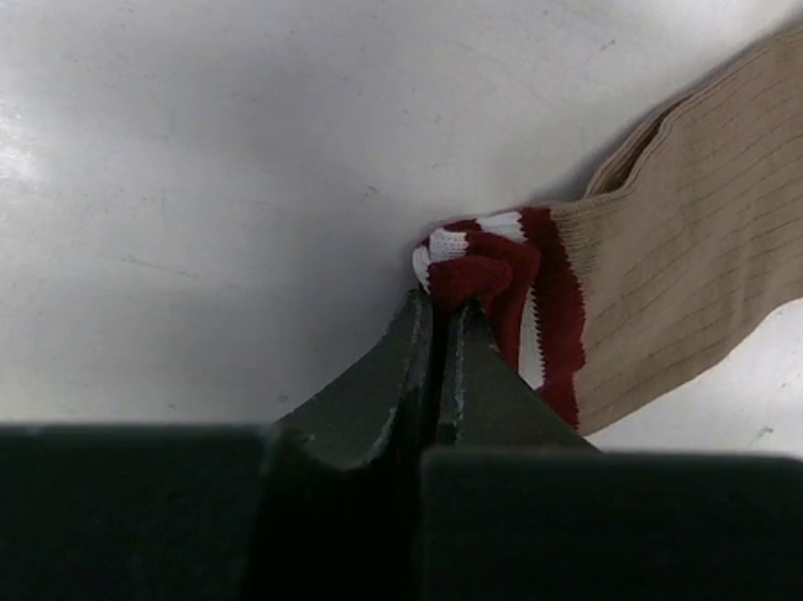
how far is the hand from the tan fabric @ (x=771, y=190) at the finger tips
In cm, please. 10.0
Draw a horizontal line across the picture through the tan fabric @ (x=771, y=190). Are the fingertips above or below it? below
